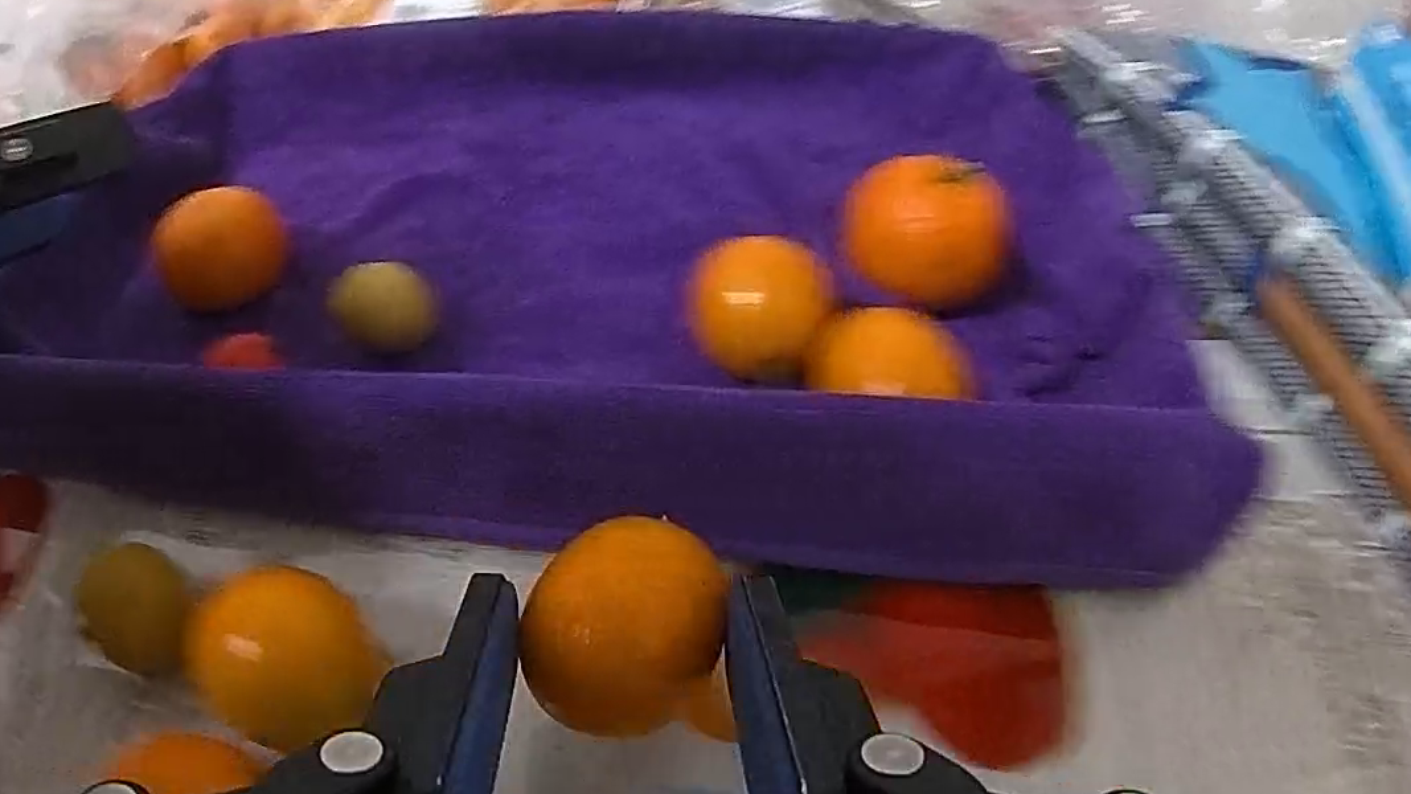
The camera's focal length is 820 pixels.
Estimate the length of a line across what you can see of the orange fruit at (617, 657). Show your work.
Physical size ≈ 3.1 cm
Edge pixels: (607, 737), (637, 516)
Apparent size = √((637 - 607)² + (737 - 516)²) = 223 px
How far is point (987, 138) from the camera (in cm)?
25.1
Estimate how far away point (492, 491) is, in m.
0.16
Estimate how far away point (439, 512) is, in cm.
16.2
